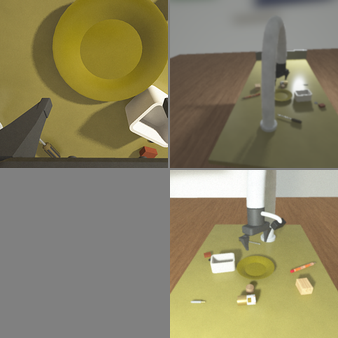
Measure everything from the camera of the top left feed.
The TCP must translate sideways to align with the block, by 9.9 cm right.
Projected onto the approach axis, the distance from the fingertips to the screwdriver comes to 8.1 cm.
Lining my fingers up with the plate takes a sideways move of 0.7 cm right.
The approach depth from the fingertips to the block is about 9.0 cm.
The left/right displacement of the screwdriver relative to the tool tip is 12.4 cm left.
